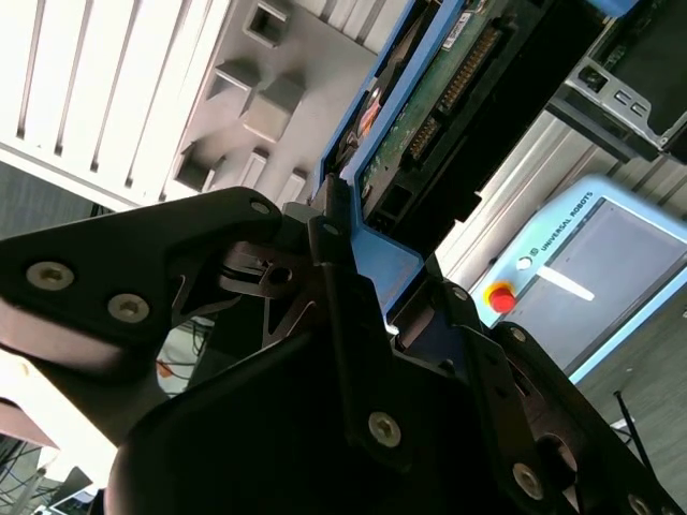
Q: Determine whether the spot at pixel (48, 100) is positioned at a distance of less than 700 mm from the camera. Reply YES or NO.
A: YES
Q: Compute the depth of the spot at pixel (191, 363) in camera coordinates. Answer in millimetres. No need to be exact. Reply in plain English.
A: In camera coordinates, the spot at pixel (191, 363) has a depth of 1539 mm.
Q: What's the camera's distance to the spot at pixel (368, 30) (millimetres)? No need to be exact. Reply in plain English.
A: From the viewpoint of this photo, the spot at pixel (368, 30) is 405 mm away.
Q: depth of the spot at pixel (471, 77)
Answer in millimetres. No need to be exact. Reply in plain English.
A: The distance from the camera to the spot at pixel (471, 77) is 120 mm.
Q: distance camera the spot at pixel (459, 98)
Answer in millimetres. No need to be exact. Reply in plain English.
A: The camera's distance to the spot at pixel (459, 98) comes out to 123 mm.
